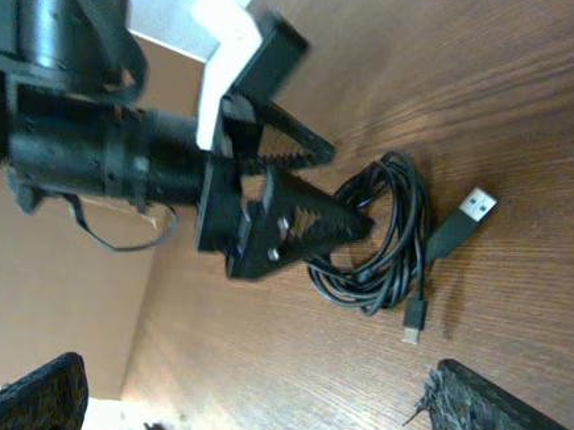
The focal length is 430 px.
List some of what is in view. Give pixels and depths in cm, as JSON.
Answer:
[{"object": "USB plug", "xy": [478, 202], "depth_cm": 22.3}, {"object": "coil", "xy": [392, 234], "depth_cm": 26.2}]

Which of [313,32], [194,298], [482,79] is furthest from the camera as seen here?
[194,298]

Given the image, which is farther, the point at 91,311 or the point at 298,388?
the point at 91,311

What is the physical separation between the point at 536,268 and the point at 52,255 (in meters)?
0.919

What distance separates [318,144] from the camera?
1.075 feet

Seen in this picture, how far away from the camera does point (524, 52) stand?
8.83 inches

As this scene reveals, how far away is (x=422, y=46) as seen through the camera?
29.9 centimetres

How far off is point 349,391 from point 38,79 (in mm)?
249

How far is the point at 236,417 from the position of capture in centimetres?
39.5

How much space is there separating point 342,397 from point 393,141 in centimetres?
17.4

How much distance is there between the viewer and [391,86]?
319 mm

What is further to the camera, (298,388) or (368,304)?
(298,388)

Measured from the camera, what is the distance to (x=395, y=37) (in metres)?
0.333

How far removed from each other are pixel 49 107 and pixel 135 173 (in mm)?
55

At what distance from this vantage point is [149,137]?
23.0 centimetres

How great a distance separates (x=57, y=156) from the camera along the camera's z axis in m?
0.217

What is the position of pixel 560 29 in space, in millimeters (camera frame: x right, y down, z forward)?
(129, -88, 210)

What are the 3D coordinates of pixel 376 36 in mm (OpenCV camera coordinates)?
(73, -147, 357)
